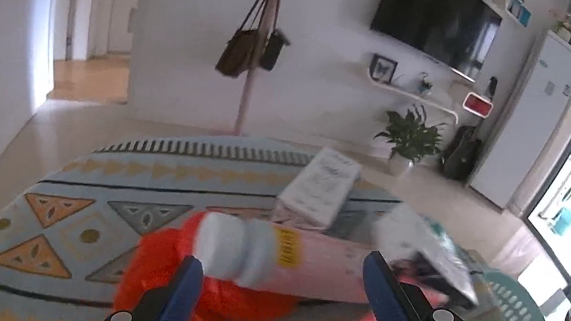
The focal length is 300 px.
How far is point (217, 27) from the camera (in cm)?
143.0
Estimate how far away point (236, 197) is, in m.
0.310
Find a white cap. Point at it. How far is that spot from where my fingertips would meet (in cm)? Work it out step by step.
Where the fingertips would meet: at (283, 262), depth: about 13.1 cm
White cap: at (220, 238), depth: about 16.2 cm
Forward = object depth - fingertip depth = 16.2 - 13.1 = 3.1 cm
Right of the fingertips: about -3.5 cm
Down from the fingertips: about -0.5 cm
Straight-line distance = sqrt(forward^2 + right^2 + down^2) = sqrt(3.1^2 + (-3.5)^2 + (-0.5)^2) = 4.7 cm
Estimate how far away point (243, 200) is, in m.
0.310
